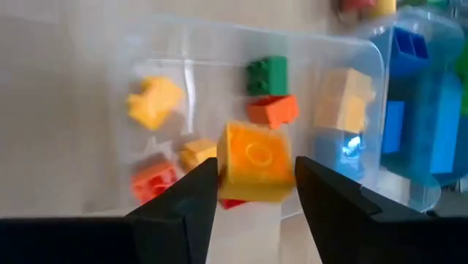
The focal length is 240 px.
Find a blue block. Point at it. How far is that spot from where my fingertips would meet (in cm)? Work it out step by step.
Where the fingertips would meet: at (255, 173), depth ~ 10.9 cm
Blue block: at (395, 105), depth ~ 29.1 cm
Ahead = object depth - fingertip depth = 29.1 - 10.9 = 18.2 cm
Right of the fingertips ~ 19.1 cm
Down from the fingertips ~ -5.1 cm
Distance = sqrt(ahead**2 + right**2 + down**2) = sqrt(18.2**2 + 19.1**2 + (-5.1)**2) = 26.9 cm
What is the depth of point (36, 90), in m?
0.151
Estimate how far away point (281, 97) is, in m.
0.205
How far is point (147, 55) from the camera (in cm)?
18.0
